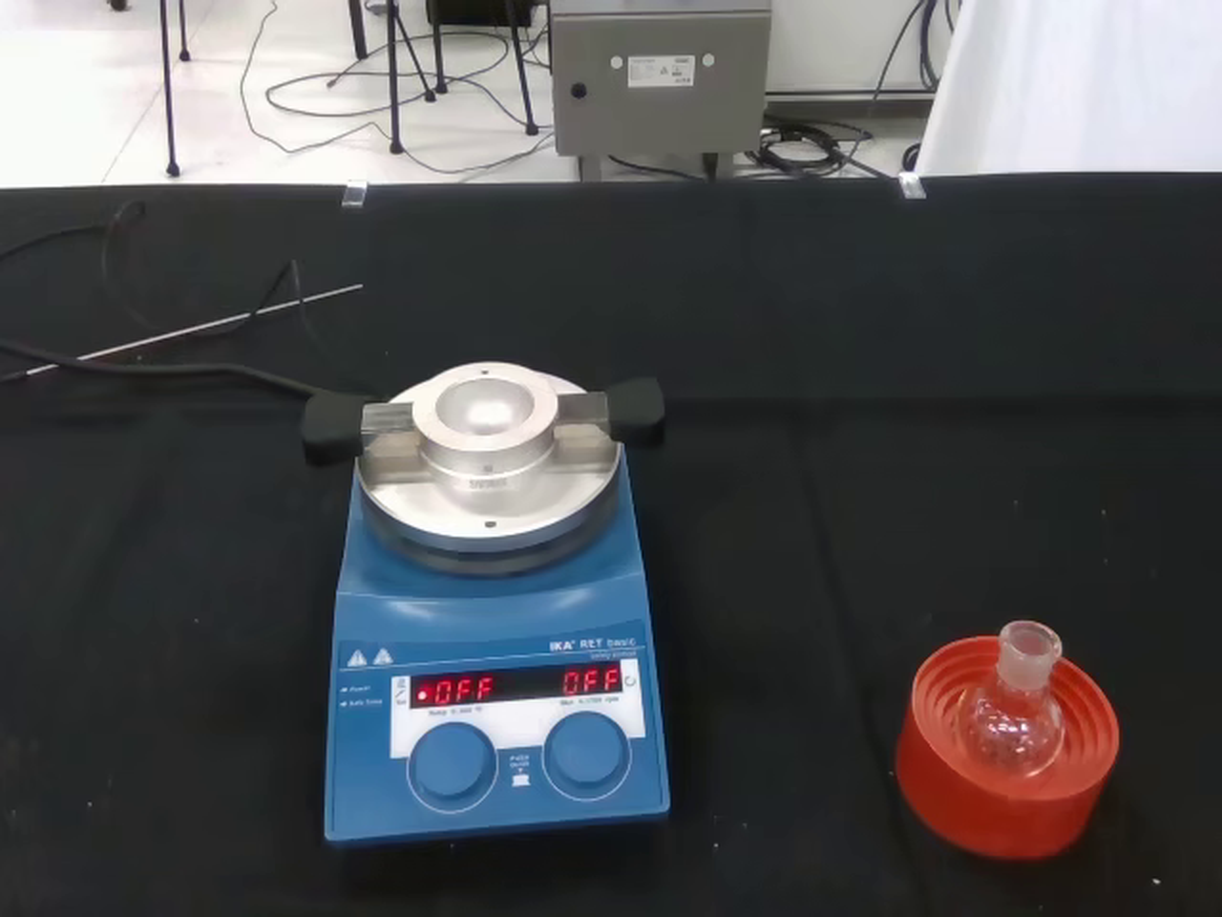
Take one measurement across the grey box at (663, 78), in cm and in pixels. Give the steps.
Real size ~ 39.8 cm
Edge pixels: (554, 78), (764, 78)
Size in pixels = 764 - 554 = 210 px
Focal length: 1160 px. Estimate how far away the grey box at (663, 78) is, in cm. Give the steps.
Depth = focal length * real size / size in pixels = 1160 * 39.8 / 210 = 219.8 cm
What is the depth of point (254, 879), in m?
0.535
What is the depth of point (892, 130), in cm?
266.4
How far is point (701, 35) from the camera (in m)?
2.163
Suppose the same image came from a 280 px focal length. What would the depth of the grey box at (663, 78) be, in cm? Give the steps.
Depth = focal length * real size / size in pixels = 280 * 39.8 / 210 = 53.1 cm
